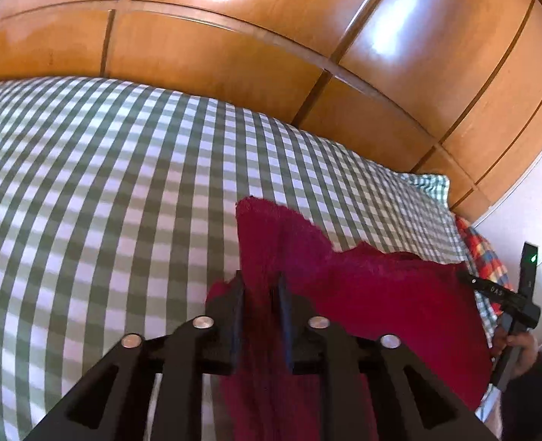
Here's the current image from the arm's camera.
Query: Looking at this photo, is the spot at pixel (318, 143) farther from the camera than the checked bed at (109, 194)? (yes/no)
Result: yes
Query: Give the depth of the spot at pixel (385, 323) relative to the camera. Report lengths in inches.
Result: 7.2 inches
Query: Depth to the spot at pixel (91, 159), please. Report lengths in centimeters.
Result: 15.7 centimeters
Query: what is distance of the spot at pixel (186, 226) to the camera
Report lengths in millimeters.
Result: 168 millimeters
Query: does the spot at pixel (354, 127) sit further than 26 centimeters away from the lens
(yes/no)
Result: yes
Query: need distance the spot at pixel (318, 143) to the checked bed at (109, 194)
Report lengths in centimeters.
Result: 33.3 centimeters
